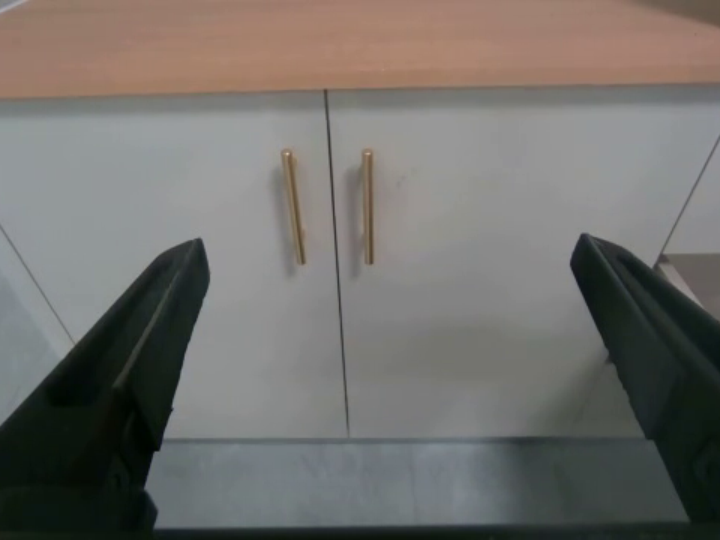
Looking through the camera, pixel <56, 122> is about 19.3 inches away.
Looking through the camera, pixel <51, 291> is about 25.6 inches away.
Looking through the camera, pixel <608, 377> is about 31.5 inches away.
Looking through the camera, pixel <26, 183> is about 21.2 inches away.
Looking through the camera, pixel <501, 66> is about 17.9 inches away.
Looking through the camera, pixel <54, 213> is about 22.3 inches away.
